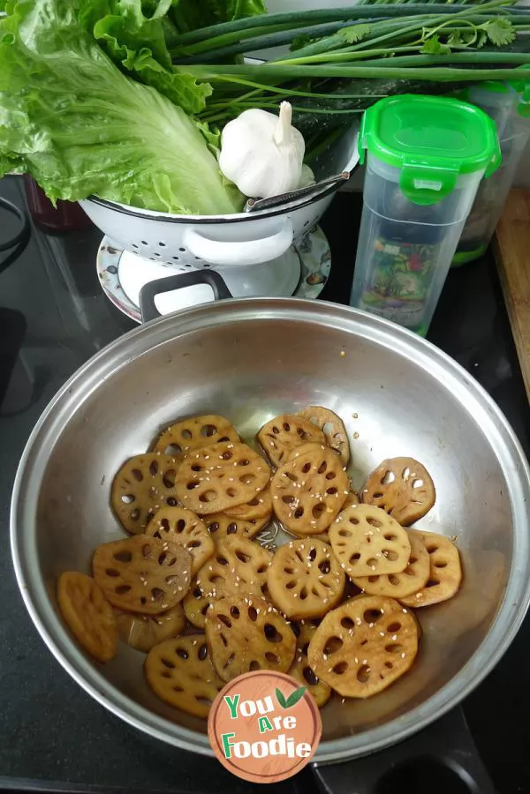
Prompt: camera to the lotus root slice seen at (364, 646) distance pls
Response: 59.8 centimetres.

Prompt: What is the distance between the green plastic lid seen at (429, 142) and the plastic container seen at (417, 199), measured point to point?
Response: 4.0 centimetres.

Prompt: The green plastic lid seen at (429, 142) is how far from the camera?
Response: 63.2 centimetres.

